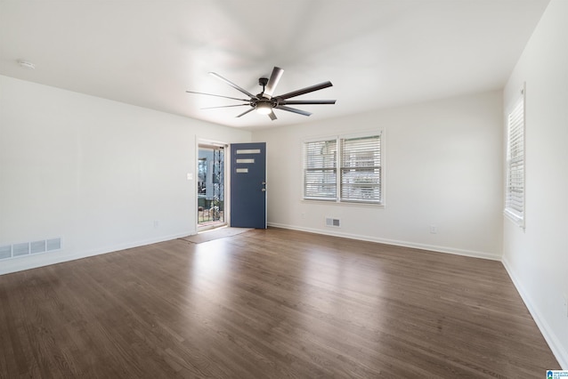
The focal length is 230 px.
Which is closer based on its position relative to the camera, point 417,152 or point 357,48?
point 357,48

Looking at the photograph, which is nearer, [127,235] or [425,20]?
[425,20]

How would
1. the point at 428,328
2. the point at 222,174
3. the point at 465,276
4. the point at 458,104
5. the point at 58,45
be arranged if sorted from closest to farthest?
the point at 428,328, the point at 58,45, the point at 465,276, the point at 458,104, the point at 222,174

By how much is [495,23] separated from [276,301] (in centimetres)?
335

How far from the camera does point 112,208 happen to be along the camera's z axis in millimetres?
4101

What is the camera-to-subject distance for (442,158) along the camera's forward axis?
4047 mm

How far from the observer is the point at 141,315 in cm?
218

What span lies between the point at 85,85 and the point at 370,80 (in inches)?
165

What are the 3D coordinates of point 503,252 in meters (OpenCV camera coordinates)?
(3.39, 0.97, 3.57)

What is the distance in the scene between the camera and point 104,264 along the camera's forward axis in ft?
11.4

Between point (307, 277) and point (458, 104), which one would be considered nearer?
point (307, 277)

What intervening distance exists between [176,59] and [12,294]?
323 cm

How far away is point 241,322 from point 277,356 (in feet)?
1.68

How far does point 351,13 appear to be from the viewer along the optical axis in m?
1.92

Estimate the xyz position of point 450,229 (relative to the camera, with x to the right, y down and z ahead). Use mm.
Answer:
(2891, 704, 4000)

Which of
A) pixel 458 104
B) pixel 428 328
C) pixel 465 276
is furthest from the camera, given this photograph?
pixel 458 104

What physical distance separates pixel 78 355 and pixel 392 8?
3.59 m

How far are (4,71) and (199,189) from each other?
5086 millimetres

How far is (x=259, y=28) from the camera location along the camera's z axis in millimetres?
2105

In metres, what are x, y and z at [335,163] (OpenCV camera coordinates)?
(1.17, -0.60, 5.30)

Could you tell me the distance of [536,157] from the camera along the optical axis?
7.08 ft

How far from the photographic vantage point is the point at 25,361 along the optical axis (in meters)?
1.64

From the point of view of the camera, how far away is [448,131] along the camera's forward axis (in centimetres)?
398
